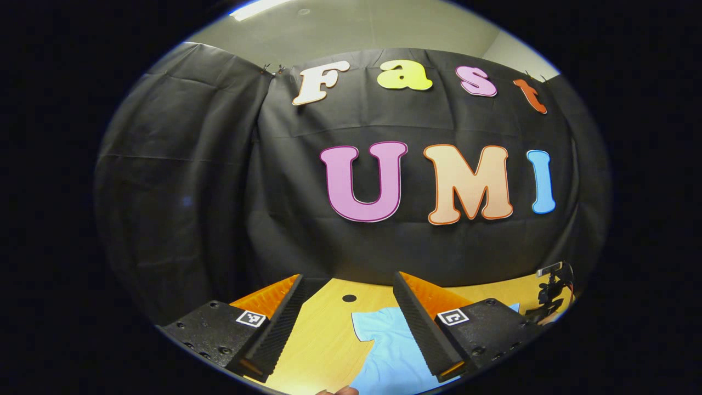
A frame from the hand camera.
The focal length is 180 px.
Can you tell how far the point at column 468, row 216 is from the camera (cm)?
around 50.4cm
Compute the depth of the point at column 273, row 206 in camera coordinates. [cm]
around 73.5cm
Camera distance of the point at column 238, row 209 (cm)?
around 69.3cm
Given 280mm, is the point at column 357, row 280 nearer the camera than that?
no
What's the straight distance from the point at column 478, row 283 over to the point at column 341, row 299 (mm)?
around 560mm
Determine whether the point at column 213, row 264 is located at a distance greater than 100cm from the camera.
no
